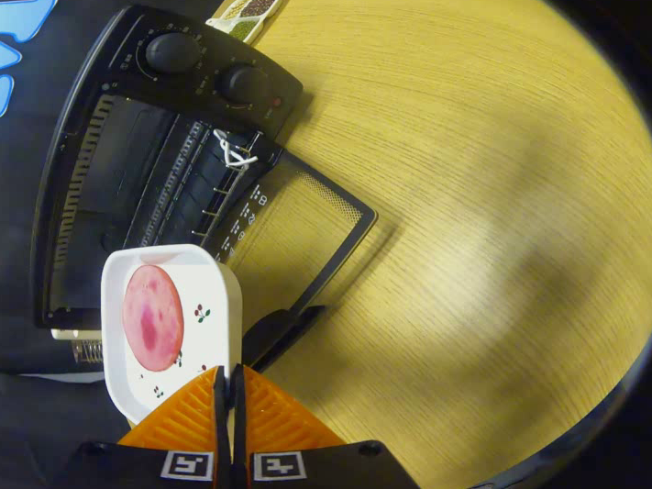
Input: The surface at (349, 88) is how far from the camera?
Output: 0.253 m
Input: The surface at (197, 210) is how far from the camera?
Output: 0.273 m
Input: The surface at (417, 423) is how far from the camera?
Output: 0.191 m
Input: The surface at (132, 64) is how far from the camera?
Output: 0.127 m
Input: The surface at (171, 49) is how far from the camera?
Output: 0.132 m
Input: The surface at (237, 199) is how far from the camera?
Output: 0.266 m
